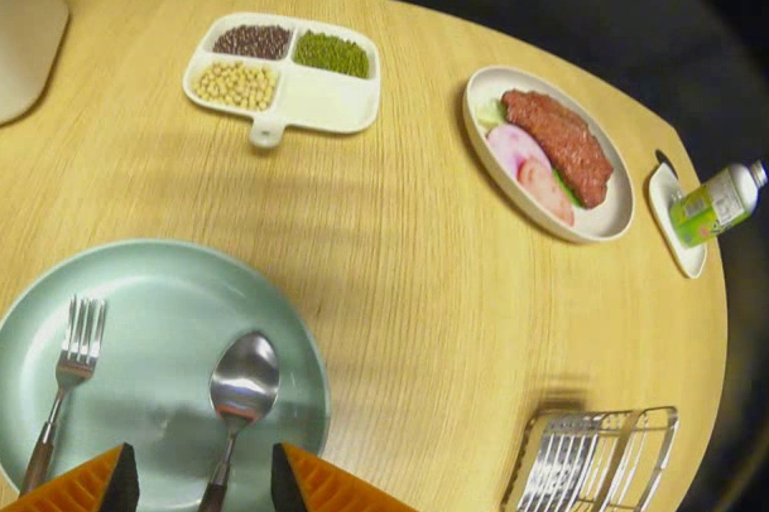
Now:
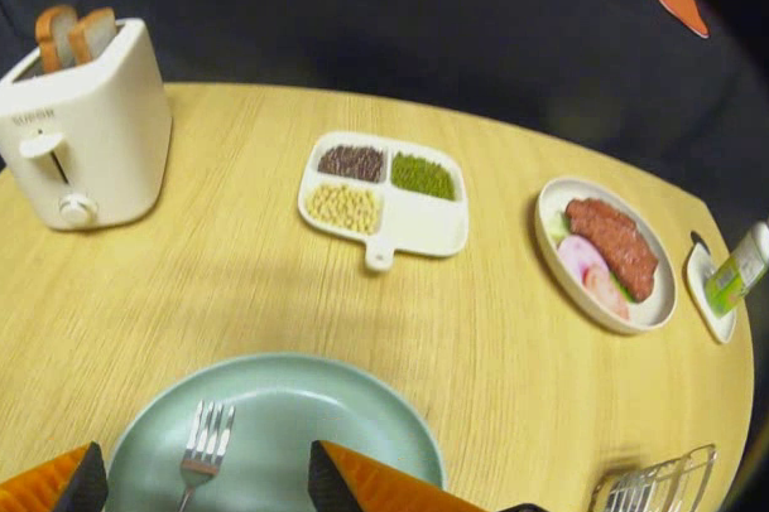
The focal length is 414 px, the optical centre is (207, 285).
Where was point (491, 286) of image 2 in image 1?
[404, 169]
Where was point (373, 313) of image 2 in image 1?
[260, 193]
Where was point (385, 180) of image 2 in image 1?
[286, 57]
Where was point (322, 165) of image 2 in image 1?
[217, 45]
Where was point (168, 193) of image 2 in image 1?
[55, 87]
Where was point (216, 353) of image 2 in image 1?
[91, 245]
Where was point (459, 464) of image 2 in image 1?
[356, 372]
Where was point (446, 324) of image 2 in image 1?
[345, 207]
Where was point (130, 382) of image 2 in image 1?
[10, 282]
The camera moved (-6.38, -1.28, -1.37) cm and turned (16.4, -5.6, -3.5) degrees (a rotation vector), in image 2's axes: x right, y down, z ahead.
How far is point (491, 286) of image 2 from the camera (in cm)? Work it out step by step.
Match in image 1: (404, 169)
Lens distortion: too large to triangulate
Depth ≈ 31.0 cm
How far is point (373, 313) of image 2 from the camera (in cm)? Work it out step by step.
Match in image 1: (260, 193)
Lens distortion: too large to triangulate
Depth ≈ 31.6 cm
